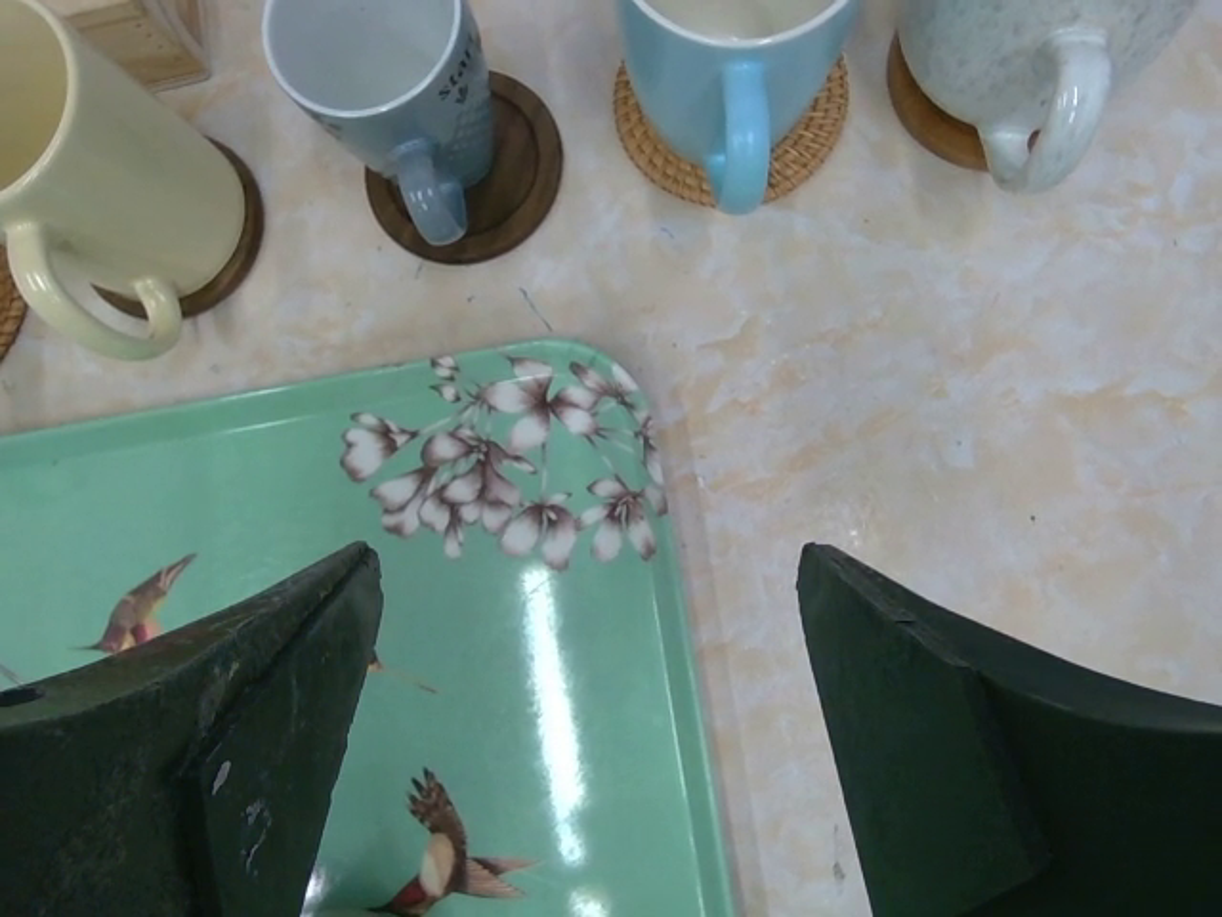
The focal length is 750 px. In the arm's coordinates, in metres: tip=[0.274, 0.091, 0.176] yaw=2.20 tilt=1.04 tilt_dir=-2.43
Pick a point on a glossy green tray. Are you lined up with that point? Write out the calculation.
Glossy green tray: pixel (499, 472)
Spot straight below the gripper: (645, 576)
Error right in the picture ≈ -0.060 m
Error up in the picture ≈ 0.043 m
Picture right, in the arm's axes = (cos(yaw), sin(yaw)) = (cos(2.20), sin(2.20)) = (-0.589, 0.808)
Picture up, in the arm's axes = (-sin(yaw), cos(yaw)) = (-0.808, -0.589)
Move = error right · picture right + error up · picture up = -0.060 · (-0.589, 0.808) + 0.043 · (-0.808, -0.589) = (0.001, -0.074) m
Goal = tip + move = (0.274, 0.091) + (0.001, -0.074) = (0.275, 0.017) m
Distance to move = √(0.001² + (-0.074)²) = 0.074 m
Lined up (within 0.02 m)? 0.074 ≥ 0.02, so no
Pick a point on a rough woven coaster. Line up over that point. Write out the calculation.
Rough woven coaster: pixel (14, 325)
Spot straight below the gripper: (645, 576)
Error right in the picture ≈ -0.293 m
Error up in the picture ≈ 0.113 m
Picture right, in the arm's axes = (cos(yaw), sin(yaw)) = (cos(2.20), sin(2.20)) = (-0.589, 0.808)
Picture up, in the arm's axes = (-sin(yaw), cos(yaw)) = (-0.808, -0.589)
Move = error right · picture right + error up · picture up = -0.293 · (-0.589, 0.808) + 0.113 · (-0.808, -0.589) = (0.081, -0.303) m
Goal = tip + move = (0.274, 0.091) + (0.081, -0.303) = (0.355, -0.212) m
Distance to move = √(0.081² + (-0.303)²) = 0.314 m
Lined up already (within 0.02 m)? 0.314 ≥ 0.02, so no
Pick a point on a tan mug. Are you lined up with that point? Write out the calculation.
Tan mug: pixel (121, 195)
Spot straight below the gripper: (645, 576)
Error right in the picture ≈ -0.185 m
Error up in the picture ≈ 0.135 m
Picture right, in the arm's axes = (cos(yaw), sin(yaw)) = (cos(2.20), sin(2.20)) = (-0.589, 0.808)
Picture up, in the arm's axes = (-sin(yaw), cos(yaw)) = (-0.808, -0.589)
Move = error right · picture right + error up · picture up = -0.185 · (-0.589, 0.808) + 0.135 · (-0.808, -0.589) = (0.000, -0.229) m
Goal = tip + move = (0.274, 0.091) + (0.000, -0.229) = (0.274, -0.138) m
Distance to move = √(0.000² + (-0.229)²) = 0.229 m
Lined up (within 0.02 m)? 0.229 ≥ 0.02, so no
